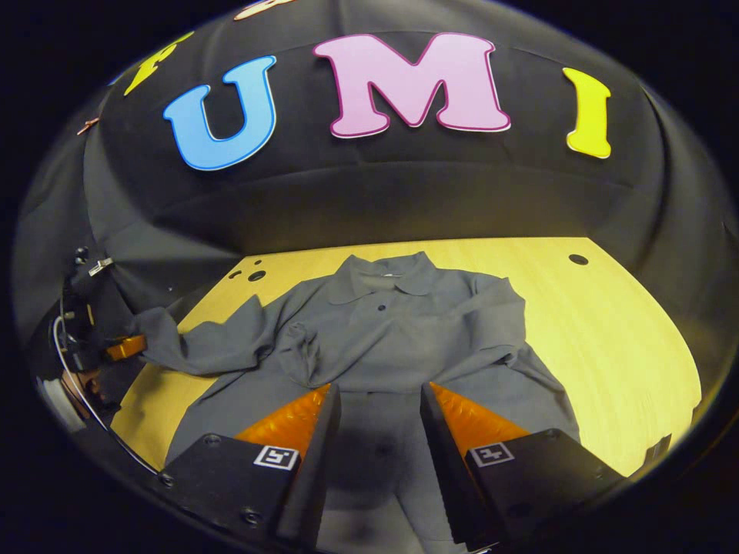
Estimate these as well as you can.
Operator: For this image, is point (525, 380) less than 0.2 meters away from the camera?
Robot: No
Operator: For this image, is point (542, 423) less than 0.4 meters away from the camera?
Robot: Yes
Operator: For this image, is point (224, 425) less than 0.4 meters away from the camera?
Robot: Yes
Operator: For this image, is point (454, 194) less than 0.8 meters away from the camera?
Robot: Yes
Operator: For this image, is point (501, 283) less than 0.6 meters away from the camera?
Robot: Yes
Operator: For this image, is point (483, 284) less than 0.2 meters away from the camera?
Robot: No
